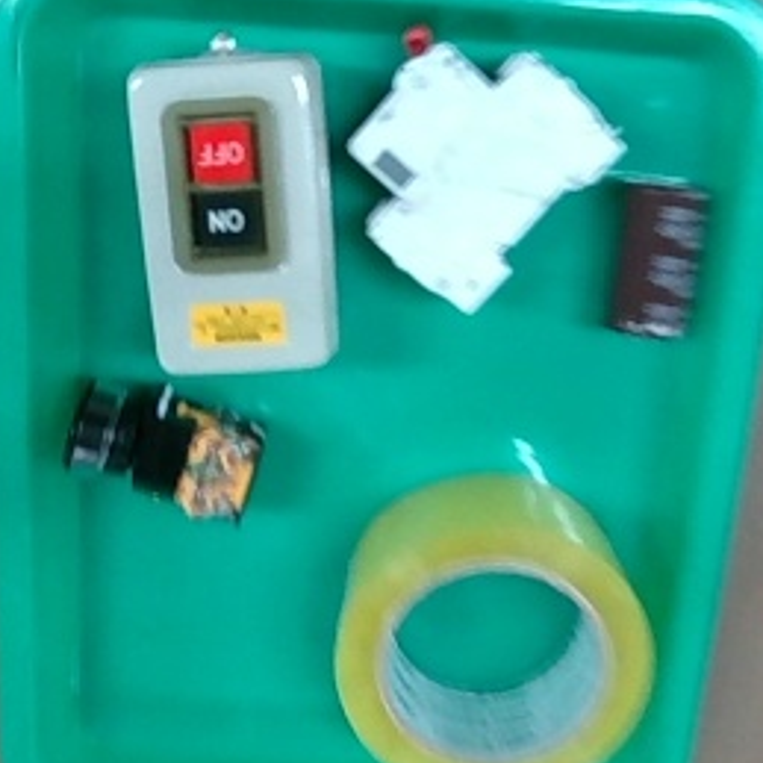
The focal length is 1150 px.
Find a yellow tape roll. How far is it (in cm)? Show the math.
Pixel: (499, 743)
Edge pixels: (340, 637), (649, 637)
Span in the image = 649 - 340 = 309 px
True span ≈ 10.7 cm
Depth = focal length × true span / span in the image = 1150 × 10.7 / 309 = 39.8 cm
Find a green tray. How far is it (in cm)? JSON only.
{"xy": [163, 646], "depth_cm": 44.7}
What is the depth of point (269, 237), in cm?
35.3
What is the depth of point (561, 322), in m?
0.407
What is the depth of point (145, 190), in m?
0.347
